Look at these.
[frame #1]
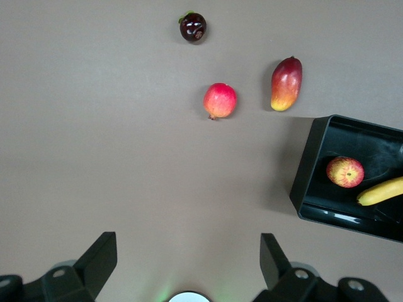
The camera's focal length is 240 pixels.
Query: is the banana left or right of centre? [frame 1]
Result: right
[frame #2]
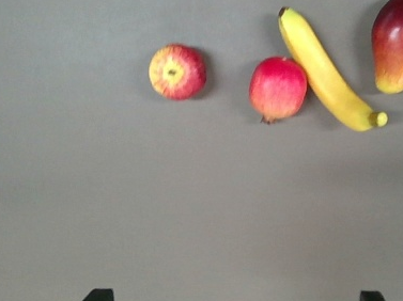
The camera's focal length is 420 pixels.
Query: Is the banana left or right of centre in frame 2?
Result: right
